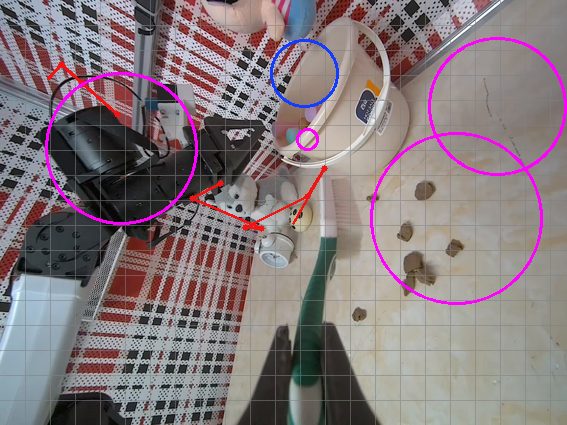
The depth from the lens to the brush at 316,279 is 121 millimeters.
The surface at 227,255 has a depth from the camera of 886 millimeters.
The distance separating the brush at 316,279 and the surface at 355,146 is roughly 281 millimeters.
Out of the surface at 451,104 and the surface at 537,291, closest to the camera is the surface at 537,291.
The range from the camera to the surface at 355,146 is 353 millimeters.
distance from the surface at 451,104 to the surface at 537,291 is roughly 267 millimeters
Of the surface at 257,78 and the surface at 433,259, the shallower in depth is the surface at 433,259.
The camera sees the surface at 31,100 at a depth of 694 millimeters.
